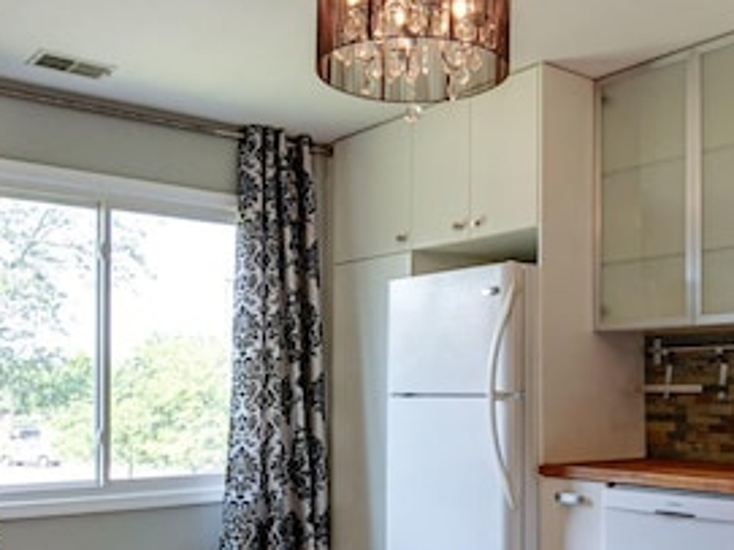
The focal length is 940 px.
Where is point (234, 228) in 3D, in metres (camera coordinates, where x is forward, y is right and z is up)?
(4.41, -0.60, 0.20)

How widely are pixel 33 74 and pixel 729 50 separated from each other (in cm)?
255

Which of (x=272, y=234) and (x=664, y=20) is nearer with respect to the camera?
(x=664, y=20)

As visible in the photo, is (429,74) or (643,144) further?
(643,144)

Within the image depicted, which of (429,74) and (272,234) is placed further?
(272,234)

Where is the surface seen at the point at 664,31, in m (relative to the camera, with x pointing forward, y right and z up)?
(3.23, 1.00, 0.80)

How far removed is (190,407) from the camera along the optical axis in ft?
13.8

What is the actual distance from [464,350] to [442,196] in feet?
2.41

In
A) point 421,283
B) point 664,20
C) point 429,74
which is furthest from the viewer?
point 421,283

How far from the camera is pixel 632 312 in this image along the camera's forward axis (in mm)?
3467

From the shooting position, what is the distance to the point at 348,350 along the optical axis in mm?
4444

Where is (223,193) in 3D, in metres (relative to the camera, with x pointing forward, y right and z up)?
(4.37, -0.64, 0.35)

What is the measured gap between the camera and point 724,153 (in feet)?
10.5

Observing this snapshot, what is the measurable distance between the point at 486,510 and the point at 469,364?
54cm

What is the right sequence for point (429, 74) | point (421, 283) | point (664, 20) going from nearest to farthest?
point (429, 74)
point (664, 20)
point (421, 283)

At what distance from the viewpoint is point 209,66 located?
365cm

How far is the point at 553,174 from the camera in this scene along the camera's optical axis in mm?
3519

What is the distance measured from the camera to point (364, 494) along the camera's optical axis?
4256mm

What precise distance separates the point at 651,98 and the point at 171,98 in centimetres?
192

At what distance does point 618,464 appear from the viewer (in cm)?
329

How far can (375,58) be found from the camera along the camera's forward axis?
8.03ft

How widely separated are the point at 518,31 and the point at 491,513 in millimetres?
1666

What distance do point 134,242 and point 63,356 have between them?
1.89 feet
